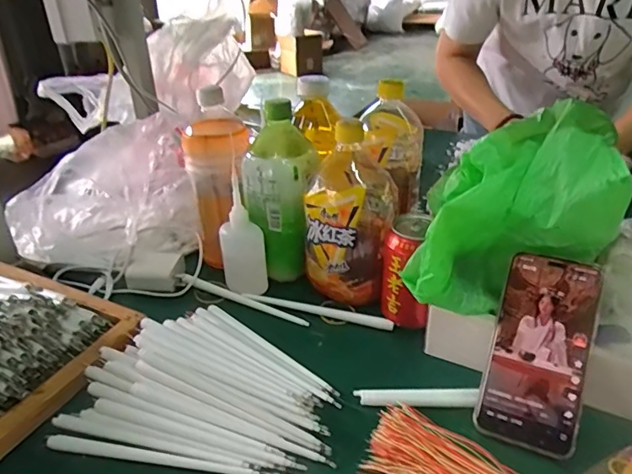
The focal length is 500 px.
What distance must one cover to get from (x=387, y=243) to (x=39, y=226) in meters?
0.411

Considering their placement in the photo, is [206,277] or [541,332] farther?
[206,277]

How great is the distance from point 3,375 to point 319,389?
291 mm

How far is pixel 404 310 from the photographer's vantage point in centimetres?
54.5

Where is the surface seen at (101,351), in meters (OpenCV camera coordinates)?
(-0.211, 0.112, 0.496)

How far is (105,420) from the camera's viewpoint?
0.448m

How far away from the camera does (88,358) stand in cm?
49.6

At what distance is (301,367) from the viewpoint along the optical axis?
1.663 feet

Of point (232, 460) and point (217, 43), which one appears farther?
point (217, 43)

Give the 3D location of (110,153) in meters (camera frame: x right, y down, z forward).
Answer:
(-0.273, -0.111, 0.672)

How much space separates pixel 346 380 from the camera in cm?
48.8

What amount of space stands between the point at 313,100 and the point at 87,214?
344 mm

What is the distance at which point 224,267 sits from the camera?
62.8 cm

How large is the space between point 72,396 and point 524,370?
411 millimetres

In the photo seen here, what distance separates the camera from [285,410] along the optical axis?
1.467 feet

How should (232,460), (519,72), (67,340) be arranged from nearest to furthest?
(232,460)
(67,340)
(519,72)

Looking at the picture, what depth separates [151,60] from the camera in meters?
0.898

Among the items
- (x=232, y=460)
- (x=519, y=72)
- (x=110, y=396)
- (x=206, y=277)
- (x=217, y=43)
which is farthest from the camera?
(x=519, y=72)

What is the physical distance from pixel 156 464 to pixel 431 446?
22.6 cm

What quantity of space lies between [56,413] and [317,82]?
0.459 meters

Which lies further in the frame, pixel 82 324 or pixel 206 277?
pixel 206 277

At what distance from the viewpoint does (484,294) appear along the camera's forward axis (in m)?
0.477

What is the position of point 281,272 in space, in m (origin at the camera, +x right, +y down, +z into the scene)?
(-0.044, 0.045, 0.633)
